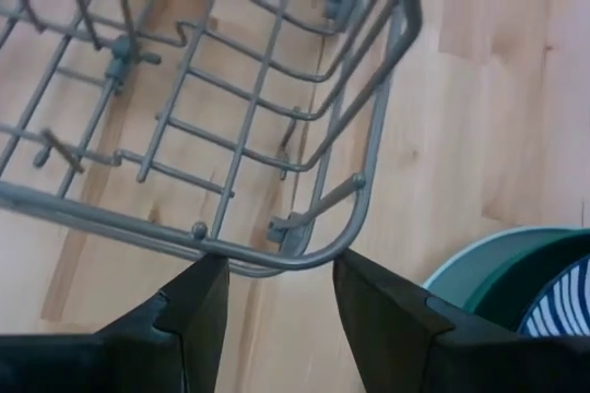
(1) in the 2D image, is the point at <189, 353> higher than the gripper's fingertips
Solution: no
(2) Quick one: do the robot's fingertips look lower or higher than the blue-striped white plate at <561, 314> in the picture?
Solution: higher
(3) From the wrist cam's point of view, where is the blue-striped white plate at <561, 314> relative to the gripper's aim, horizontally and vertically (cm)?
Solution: right 15.8 centimeters; down 6.7 centimeters
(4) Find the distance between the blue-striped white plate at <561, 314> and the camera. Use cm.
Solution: 18.9 centimeters
